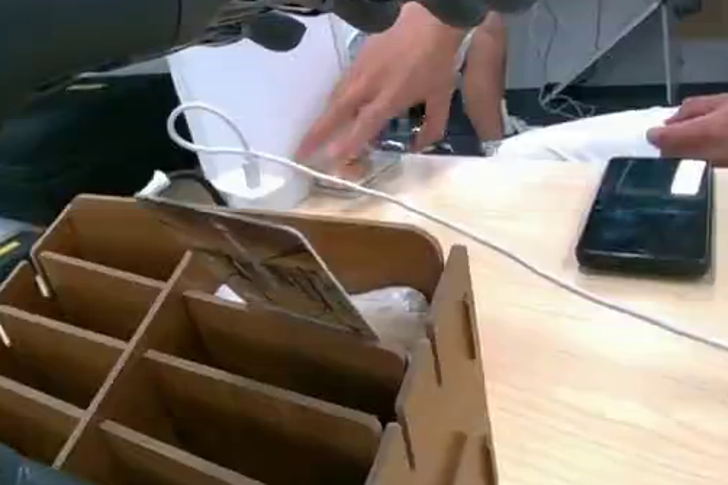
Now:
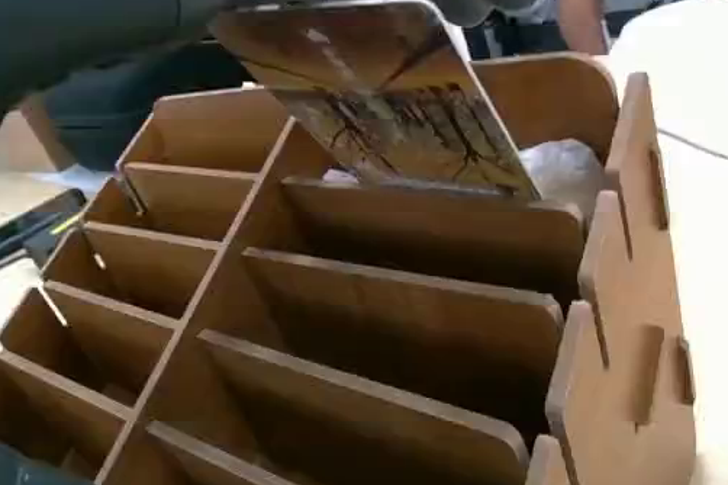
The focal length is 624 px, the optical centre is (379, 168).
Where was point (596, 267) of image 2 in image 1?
[407, 399]
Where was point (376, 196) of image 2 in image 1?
[258, 319]
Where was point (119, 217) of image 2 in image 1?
[29, 301]
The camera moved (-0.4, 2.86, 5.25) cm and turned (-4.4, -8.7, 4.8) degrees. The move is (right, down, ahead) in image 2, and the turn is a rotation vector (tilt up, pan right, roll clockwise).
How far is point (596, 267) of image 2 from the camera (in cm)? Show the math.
Match in image 1: (407, 399)
Lens distortion: small
With the camera's turn undone = (407, 399) rotated by (4.4, 8.7, -4.8) degrees = (519, 343)
Disparity in x = 519 - 596 = -77 px
Pixels from centre = 519 - 379 = 140 px
Depth = (focal length * move right - pixels from centre * move ahead) / disparity = (624 * (-0.4) - 140 * 5.25) / (-77) = (-249.6 - 735) / (-77) = -984.6 / (-77) = 12.8 cm
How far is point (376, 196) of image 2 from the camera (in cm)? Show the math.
Match in image 1: (258, 319)
Lens distortion: small
With the camera's turn undone = (258, 319) rotated by (4.4, 8.7, -4.8) degrees = (366, 272)
Disparity in y = 272 - 196 = 76 px
Pixels from centre = 272 - 168 = 104 px
Depth = (focal length * move down - pixels from centre * move ahead) / disparity = (624 * 2.86 - 104 * 5.25) / 76 = (1784.64 - 546) / 76 = 1238.64 / 76 = 16.3 cm
